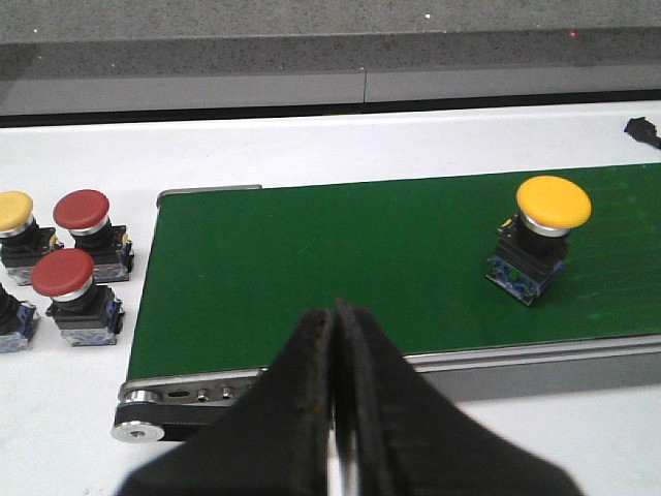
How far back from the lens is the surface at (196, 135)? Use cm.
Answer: 54.4
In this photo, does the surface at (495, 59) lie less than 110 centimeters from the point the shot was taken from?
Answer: Yep.
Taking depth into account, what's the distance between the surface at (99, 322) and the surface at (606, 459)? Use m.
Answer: 0.342
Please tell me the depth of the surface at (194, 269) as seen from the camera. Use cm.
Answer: 33.8
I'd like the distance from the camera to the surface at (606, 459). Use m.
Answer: 0.318
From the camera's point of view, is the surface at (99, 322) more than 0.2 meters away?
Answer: Yep.
